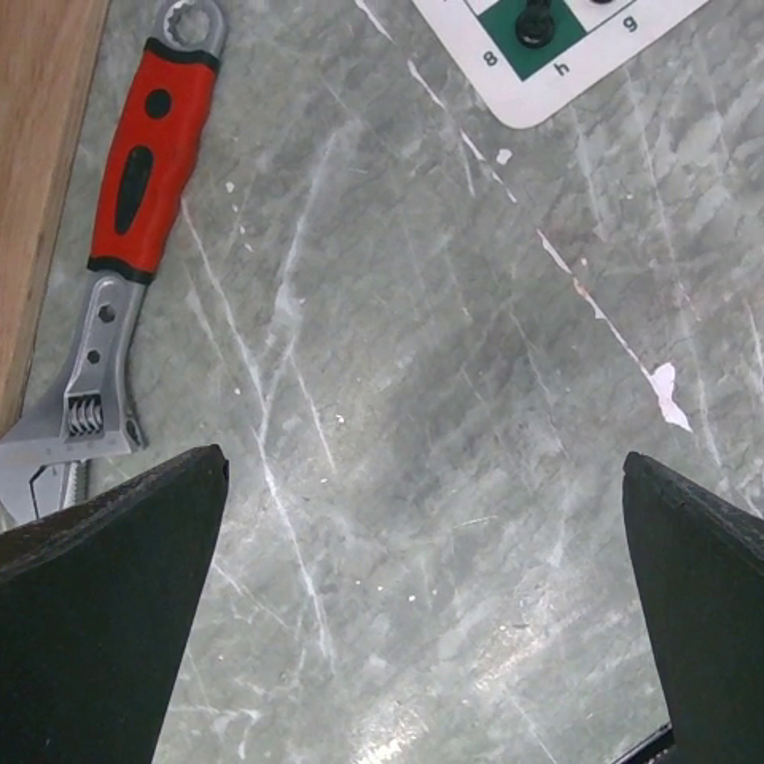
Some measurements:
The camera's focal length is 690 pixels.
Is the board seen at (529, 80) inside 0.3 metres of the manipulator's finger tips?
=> Yes
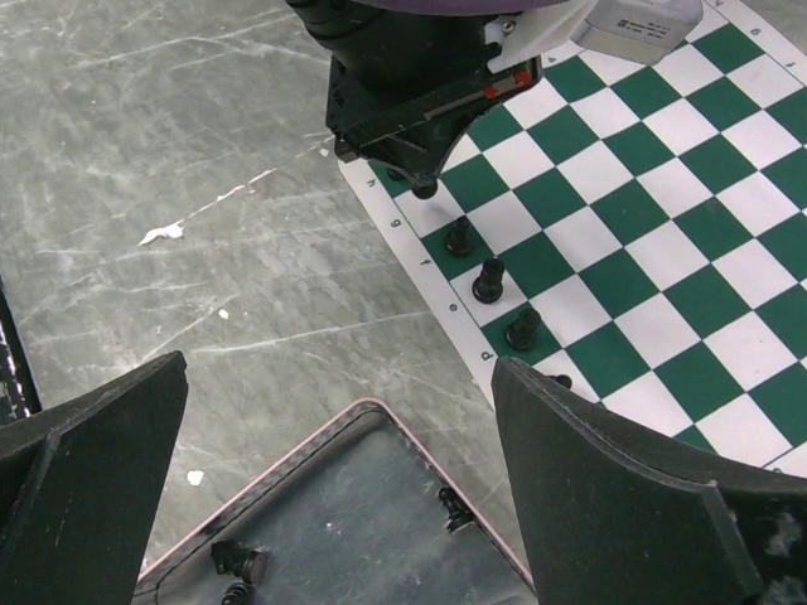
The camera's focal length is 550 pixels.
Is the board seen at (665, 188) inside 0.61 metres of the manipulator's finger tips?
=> Yes
